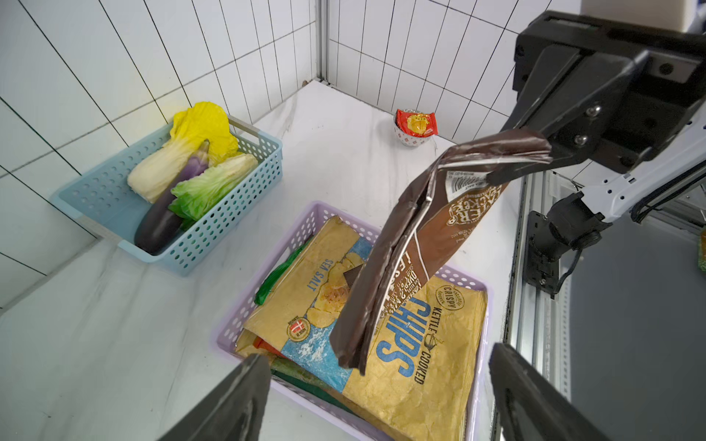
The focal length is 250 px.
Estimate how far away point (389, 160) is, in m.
0.641
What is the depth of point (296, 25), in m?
0.653
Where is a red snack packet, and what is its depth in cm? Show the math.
Position in the image: (417, 124)
Edge pixels: (396, 121), (436, 126)
Size in the image = sqrt((436 - 396)^2 + (126 - 121)^2) = 40 px
Real size: about 10.6 cm
Depth = focal length * real size / size in the image = 250 * 10.6 / 40 = 66.2 cm
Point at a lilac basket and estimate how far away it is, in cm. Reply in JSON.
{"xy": [310, 221], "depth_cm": 44.4}
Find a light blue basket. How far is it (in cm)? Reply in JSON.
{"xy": [99, 199], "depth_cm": 41.6}
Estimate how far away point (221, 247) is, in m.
0.450
